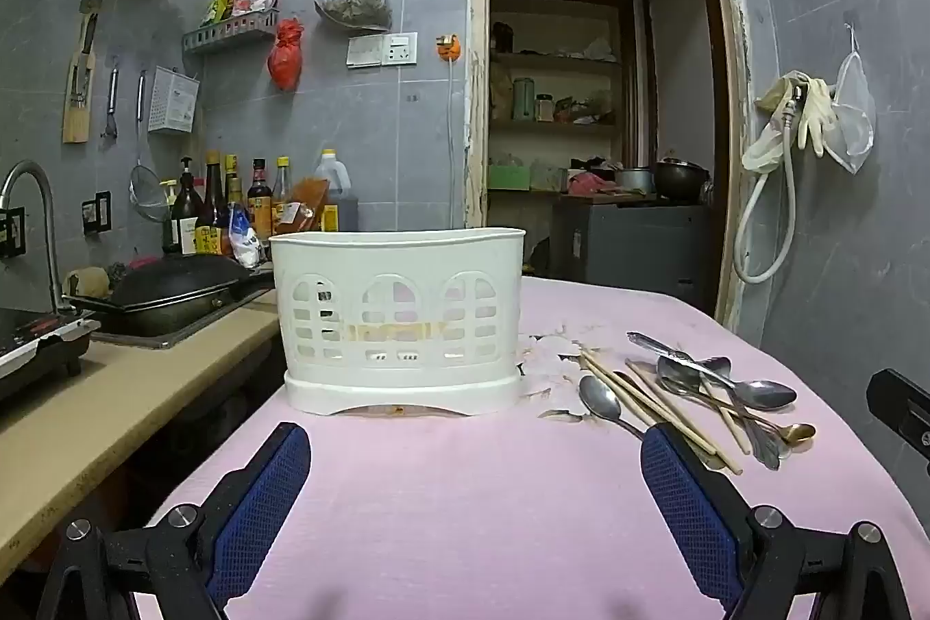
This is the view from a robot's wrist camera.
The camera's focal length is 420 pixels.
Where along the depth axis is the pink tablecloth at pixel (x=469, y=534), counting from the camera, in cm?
Roughly 18.5 centimeters.
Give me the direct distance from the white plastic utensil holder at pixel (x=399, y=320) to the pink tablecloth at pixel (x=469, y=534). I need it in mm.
Roughly 146 millimeters.
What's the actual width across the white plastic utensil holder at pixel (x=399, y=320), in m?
Roughly 0.120 meters.
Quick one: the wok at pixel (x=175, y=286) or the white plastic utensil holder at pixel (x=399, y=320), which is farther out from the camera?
The wok.
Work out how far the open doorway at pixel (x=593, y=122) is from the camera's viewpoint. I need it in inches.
Roughly 80.0 inches.
